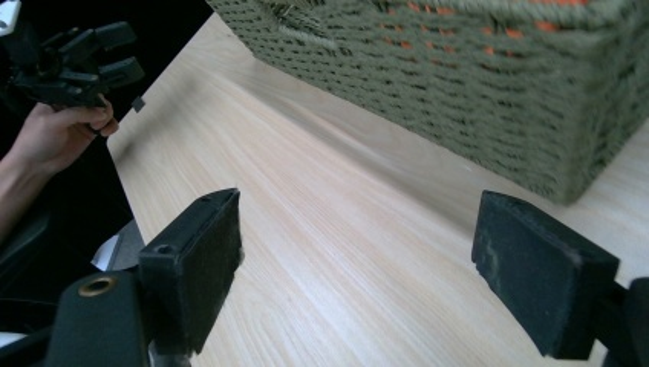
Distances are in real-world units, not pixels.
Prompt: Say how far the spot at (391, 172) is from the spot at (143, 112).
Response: 48.4 centimeters.

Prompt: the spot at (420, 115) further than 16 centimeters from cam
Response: Yes.

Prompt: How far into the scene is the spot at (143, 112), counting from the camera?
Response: 55.6 centimeters.

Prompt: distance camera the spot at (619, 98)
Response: 12.7 centimeters.

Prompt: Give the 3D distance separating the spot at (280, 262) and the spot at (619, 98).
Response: 21.9 centimeters.

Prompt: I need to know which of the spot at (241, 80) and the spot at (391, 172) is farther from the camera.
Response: The spot at (241, 80).

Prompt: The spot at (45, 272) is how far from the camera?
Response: 48.3 centimeters.

